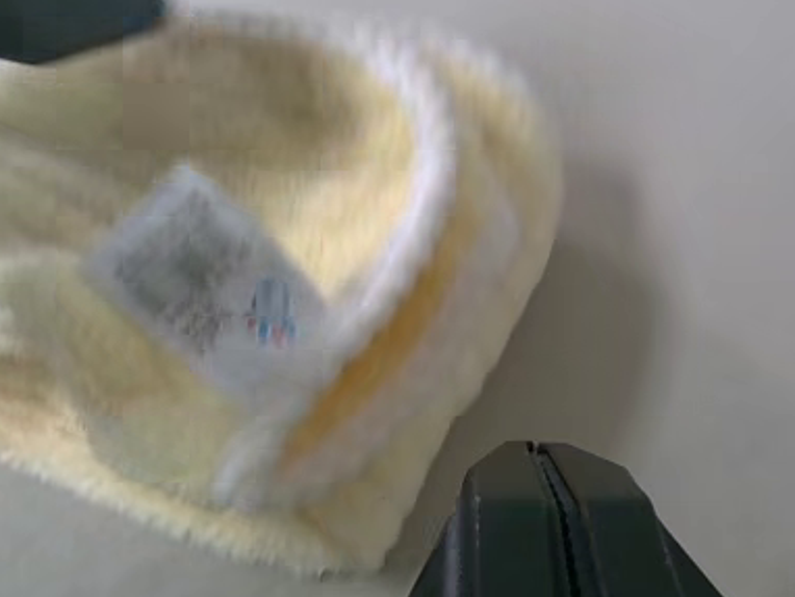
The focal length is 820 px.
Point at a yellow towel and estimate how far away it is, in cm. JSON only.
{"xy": [202, 269], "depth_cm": 14.1}
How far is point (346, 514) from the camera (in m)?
0.131
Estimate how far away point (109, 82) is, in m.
0.173
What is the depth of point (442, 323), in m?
0.136
